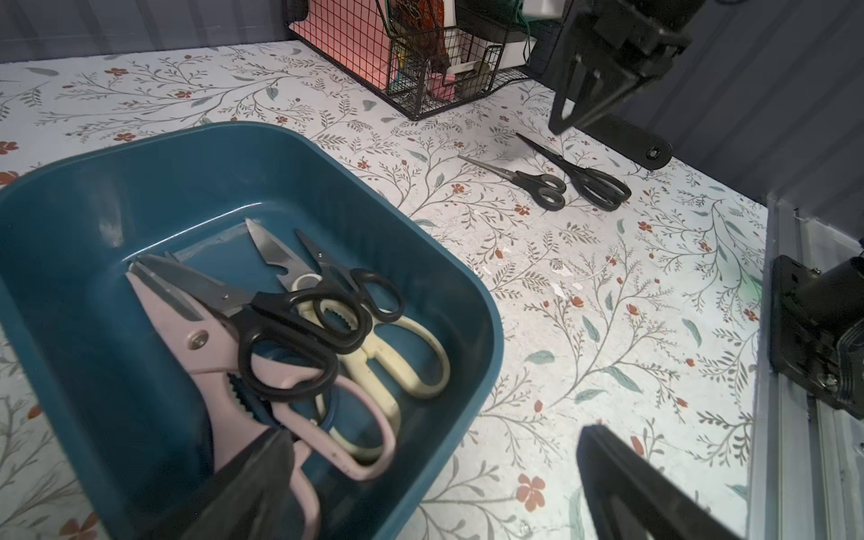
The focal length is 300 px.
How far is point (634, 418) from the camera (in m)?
0.215
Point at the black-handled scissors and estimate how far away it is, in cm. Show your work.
Pixel: (598, 186)
Edge pixels: (522, 140), (622, 202)
Size in the image = √((622 − 522)² + (202 − 140)²) = 118 px
True size ≈ 15.5 cm
Depth = focal length × true size ÷ size in the image = 300 × 15.5 ÷ 118 = 39.4 cm
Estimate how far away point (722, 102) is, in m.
0.469
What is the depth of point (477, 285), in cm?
17.3
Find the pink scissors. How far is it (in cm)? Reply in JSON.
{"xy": [202, 345], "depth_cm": 17.1}
